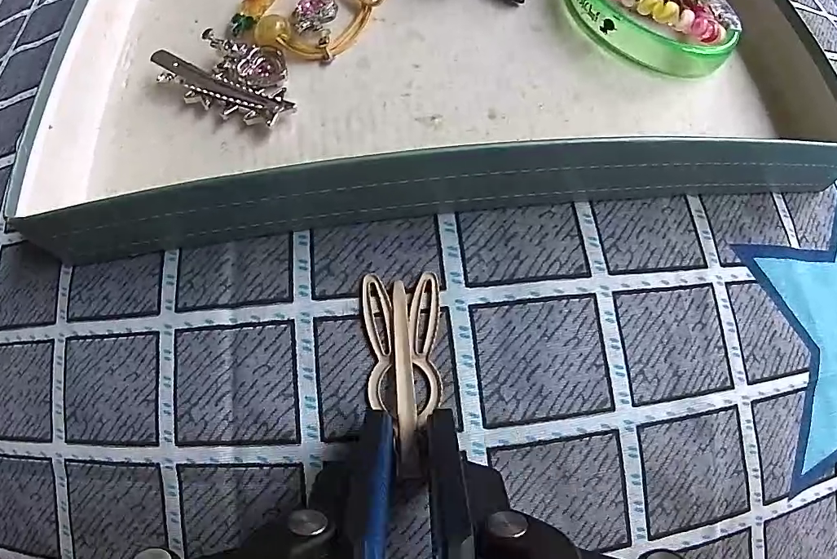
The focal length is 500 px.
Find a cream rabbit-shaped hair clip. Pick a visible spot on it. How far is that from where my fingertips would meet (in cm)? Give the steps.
Where the fingertips would meet: at (410, 427), depth ≈ 13.1 cm
Cream rabbit-shaped hair clip: at (398, 317), depth ≈ 13.9 cm
Ahead = object depth - fingertip depth = 13.9 - 13.1 = 0.8 cm
Right of the fingertips ≈ -0.3 cm
Down from the fingertips ≈ -2.9 cm
Straight-line distance = √(ahead² + right² + down²) = √(0.8² + (-0.3)² + (-2.9)²) = 3.0 cm
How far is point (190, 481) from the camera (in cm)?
12.5
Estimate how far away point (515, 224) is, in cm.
14.8
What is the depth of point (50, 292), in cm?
14.2
